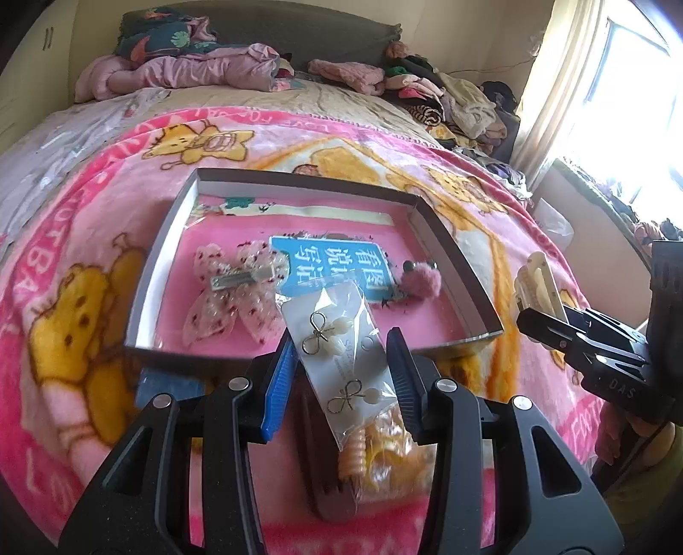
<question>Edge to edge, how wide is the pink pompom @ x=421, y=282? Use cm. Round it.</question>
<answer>About 4 cm.</answer>
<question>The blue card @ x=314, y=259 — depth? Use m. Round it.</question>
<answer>About 0.26 m.</answer>
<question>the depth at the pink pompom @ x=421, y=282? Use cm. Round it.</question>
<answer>About 24 cm.</answer>
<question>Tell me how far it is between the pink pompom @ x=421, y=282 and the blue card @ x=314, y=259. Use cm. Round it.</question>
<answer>About 11 cm.</answer>
